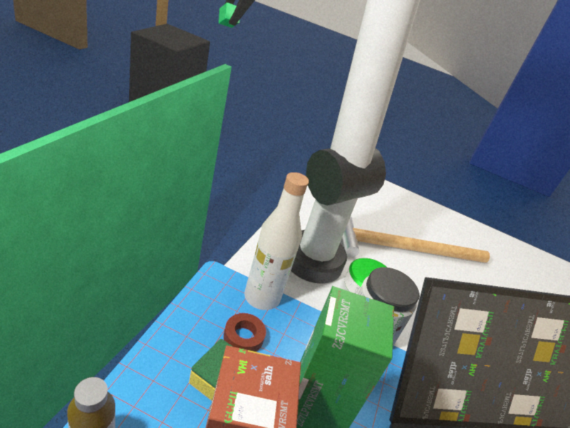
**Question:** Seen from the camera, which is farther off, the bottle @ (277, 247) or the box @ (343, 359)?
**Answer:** the bottle

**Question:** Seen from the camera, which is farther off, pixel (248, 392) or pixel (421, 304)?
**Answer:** pixel (421, 304)

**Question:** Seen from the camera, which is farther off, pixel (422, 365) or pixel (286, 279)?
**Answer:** pixel (286, 279)

